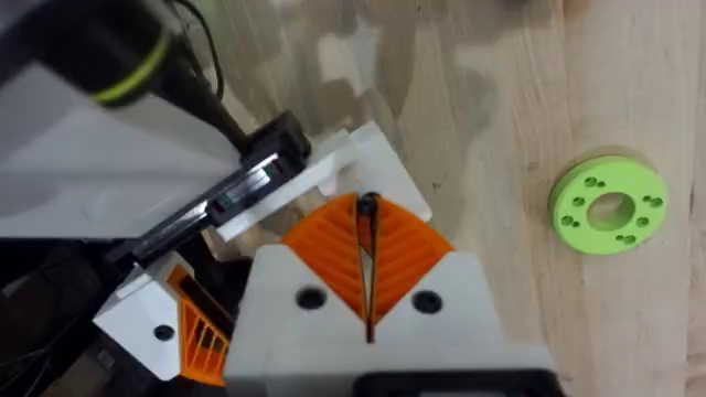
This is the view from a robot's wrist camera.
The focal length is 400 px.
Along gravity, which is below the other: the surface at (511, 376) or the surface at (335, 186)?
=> surface at (335, 186)
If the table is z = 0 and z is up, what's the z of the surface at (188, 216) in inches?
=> 7.7
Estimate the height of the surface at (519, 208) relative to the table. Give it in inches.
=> 0.0
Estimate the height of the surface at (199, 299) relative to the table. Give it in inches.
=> 6.9
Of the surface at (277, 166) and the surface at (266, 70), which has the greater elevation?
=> surface at (277, 166)
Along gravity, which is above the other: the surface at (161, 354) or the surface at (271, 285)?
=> surface at (271, 285)
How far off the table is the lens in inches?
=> 13.5
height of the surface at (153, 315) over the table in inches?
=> 7.5
